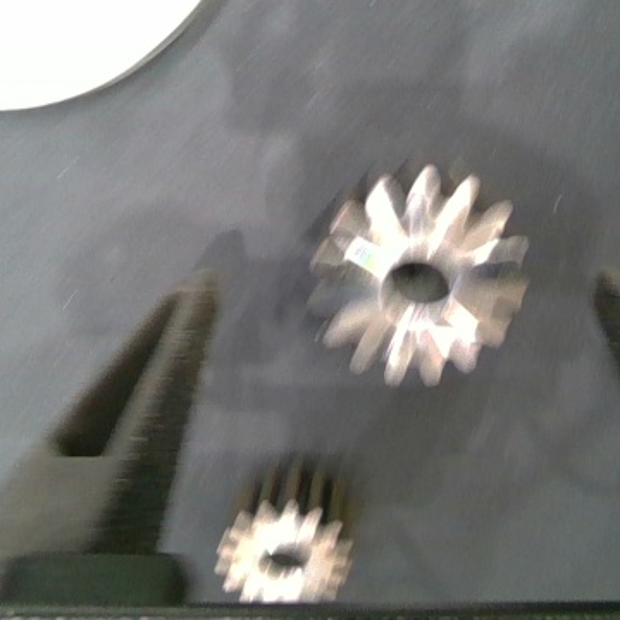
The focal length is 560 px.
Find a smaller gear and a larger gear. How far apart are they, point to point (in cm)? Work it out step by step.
Smaller gear: at (283, 551), depth ~ 17.5 cm
Larger gear: at (412, 252), depth ~ 13.9 cm
Offset in the image plane ~ 9.7 cm
Depth offset = 17.5 - 13.9 = 3.6 cm
Straight-line distance = sqrt(offset in the image plane**2 + depth offset**2) = sqrt(9.7**2 + 3.6**2) = 10.3 cm
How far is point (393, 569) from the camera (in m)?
0.21
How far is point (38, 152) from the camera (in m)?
0.15
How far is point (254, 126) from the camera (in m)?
0.14
